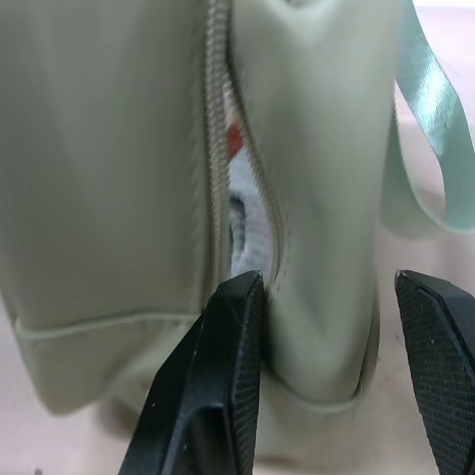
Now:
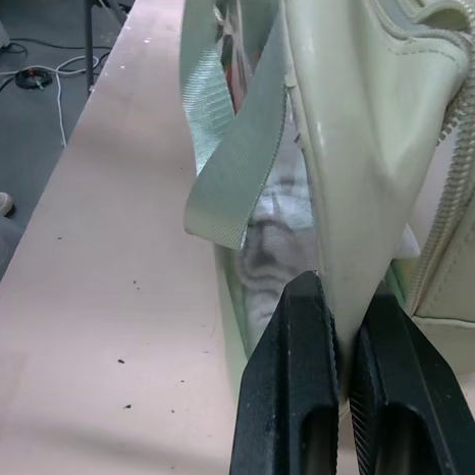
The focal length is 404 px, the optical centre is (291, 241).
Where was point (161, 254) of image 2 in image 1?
hidden
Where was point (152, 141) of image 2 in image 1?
hidden
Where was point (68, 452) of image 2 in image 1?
out of view
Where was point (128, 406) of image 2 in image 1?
out of view
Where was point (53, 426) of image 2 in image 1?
out of view
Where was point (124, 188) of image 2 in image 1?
hidden
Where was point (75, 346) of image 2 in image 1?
out of view
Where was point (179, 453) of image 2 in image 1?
out of view
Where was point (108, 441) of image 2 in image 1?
out of view
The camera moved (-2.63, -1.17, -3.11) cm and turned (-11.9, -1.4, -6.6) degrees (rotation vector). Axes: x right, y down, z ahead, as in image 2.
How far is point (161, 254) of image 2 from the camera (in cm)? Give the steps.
Same point in image 1: hidden, so can't triangulate
Depth by eye ≈ 20.9 cm
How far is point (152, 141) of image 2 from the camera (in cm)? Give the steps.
Same point in image 1: hidden, so can't triangulate
Depth by eye ≈ 25.6 cm
